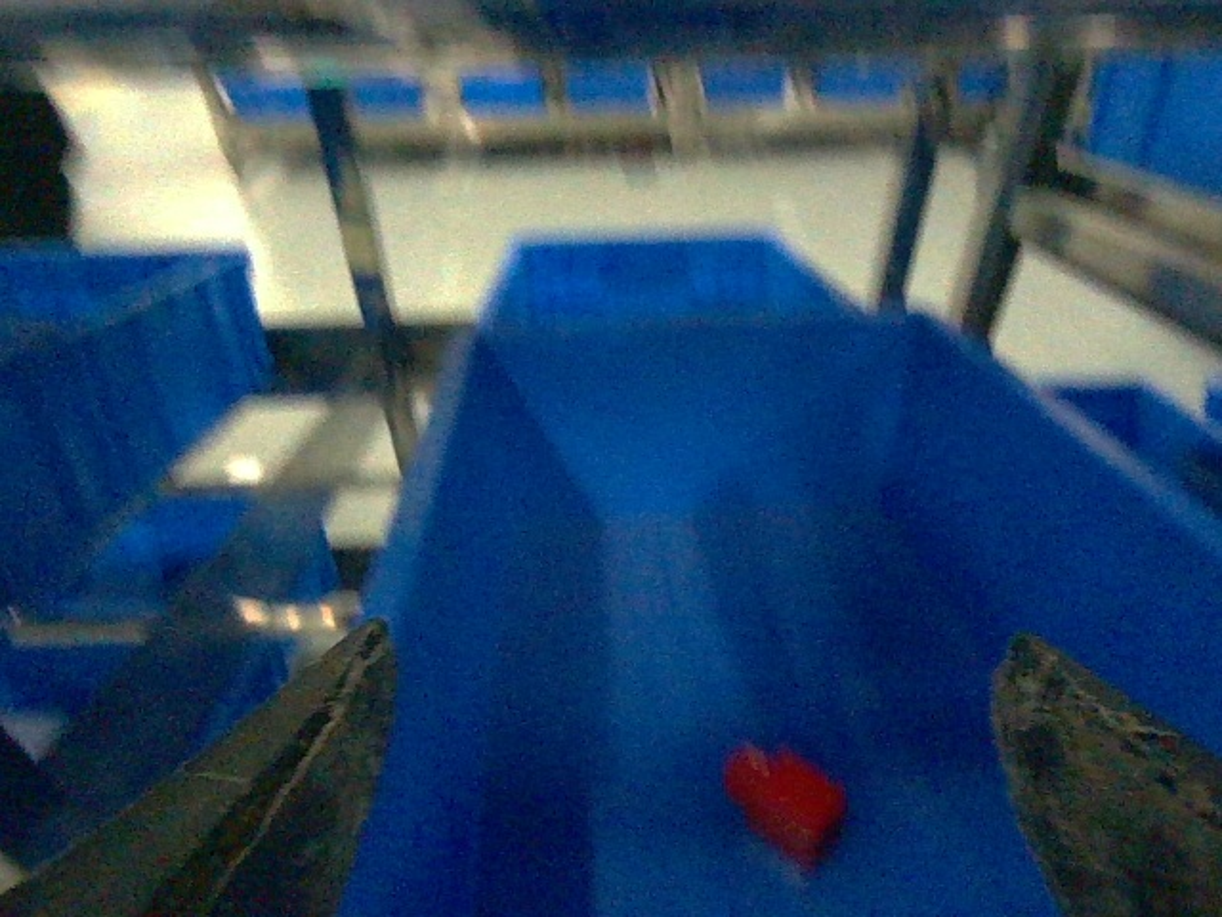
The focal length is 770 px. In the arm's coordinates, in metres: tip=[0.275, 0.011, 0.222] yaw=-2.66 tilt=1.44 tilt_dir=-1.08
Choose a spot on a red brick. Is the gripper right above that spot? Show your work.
Red brick: pixel (783, 795)
Going straight down, the gripper lands: below the image
Gap right in the image ≈ 0.062 m
Gap up in the image ≈ 0.132 m
Image right, in the arm's axes = (cos(yaw), sin(yaw)) = (cos(-2.66), sin(-2.66)) = (-0.886, -0.463)
Image up, in the arm's axes = (-sin(yaw), cos(yaw)) = (0.463, -0.886)
Move = gap right · image right + gap up · image up = 0.062 · (-0.886, -0.463) + 0.132 · (0.463, -0.886) = (0.006, -0.146) m
Goal = tip + move = (0.275, 0.011) + (0.006, -0.146) = (0.281, -0.135) m
Distance to move = √(0.006² + (-0.146)²) = 0.146 m
Lined up (within 0.02 m)? 0.146 ≥ 0.02, so no
